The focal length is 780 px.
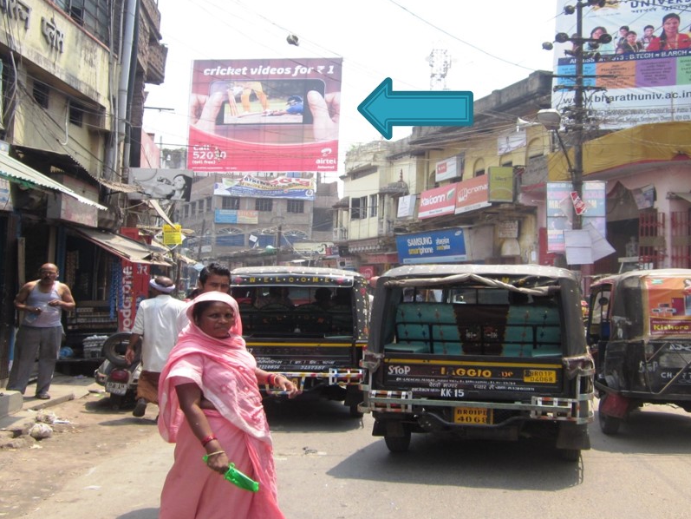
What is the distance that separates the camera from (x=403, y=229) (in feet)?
124

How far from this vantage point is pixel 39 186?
296 inches

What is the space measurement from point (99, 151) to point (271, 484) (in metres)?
15.1

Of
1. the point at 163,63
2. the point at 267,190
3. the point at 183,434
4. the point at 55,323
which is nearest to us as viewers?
the point at 183,434

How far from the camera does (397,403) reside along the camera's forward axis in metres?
6.83

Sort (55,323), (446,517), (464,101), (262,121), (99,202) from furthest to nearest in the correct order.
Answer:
(262,121) > (99,202) > (464,101) > (55,323) > (446,517)

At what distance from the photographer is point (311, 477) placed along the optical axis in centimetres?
648

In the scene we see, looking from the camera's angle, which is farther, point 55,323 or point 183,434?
point 55,323

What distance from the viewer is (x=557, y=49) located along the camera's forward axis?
24116mm

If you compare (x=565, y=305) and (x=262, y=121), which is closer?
(x=565, y=305)

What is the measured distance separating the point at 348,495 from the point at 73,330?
9399 millimetres

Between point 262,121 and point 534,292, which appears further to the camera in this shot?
point 262,121

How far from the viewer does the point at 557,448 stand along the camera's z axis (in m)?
6.70

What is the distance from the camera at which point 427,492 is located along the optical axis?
19.7 feet

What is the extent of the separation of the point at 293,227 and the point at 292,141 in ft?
84.7

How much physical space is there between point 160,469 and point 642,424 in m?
5.64

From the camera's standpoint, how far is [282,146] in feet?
107

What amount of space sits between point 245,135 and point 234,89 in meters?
2.16

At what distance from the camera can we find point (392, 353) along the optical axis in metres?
7.04

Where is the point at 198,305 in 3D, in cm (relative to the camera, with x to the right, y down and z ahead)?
(-70, 22, 373)

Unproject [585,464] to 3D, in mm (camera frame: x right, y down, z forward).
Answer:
(2175, 1855, 7039)

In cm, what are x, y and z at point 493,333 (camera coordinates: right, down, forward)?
(157, 78, 821)

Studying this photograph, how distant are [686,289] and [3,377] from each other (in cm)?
919
